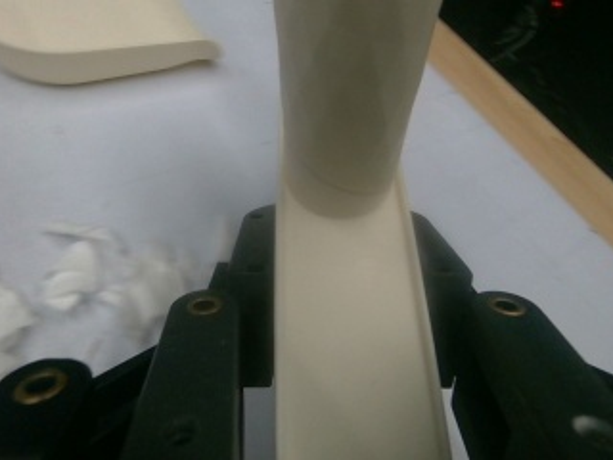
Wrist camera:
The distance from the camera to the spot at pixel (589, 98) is 139 centimetres.
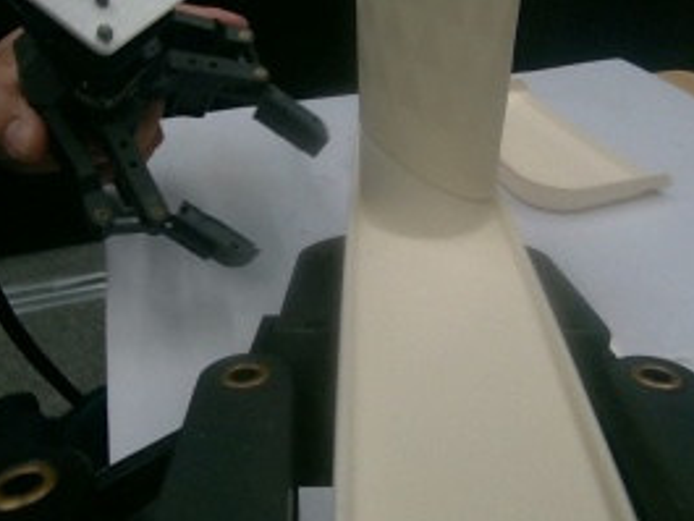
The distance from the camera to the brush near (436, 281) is 9 centimetres.
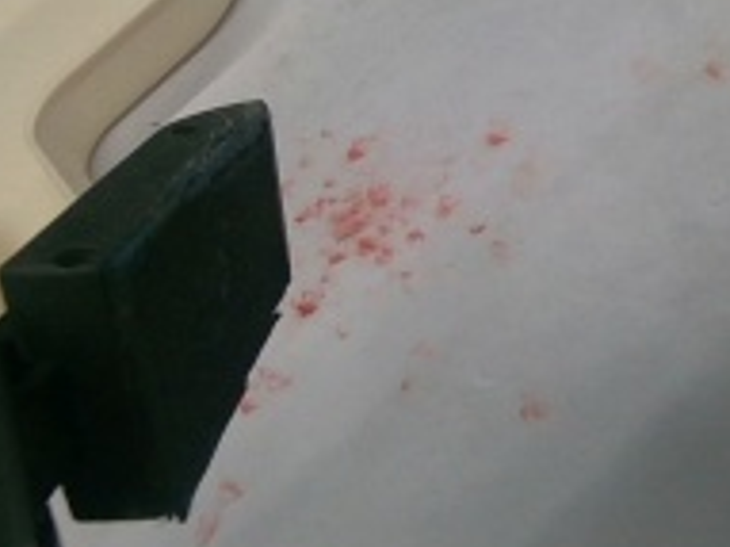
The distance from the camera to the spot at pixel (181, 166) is 9 centimetres.
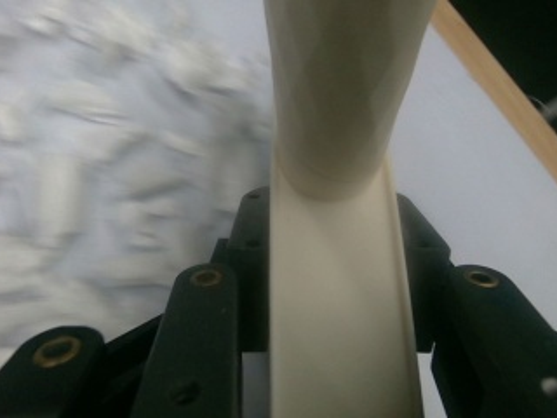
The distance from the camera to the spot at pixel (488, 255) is 20 centimetres.
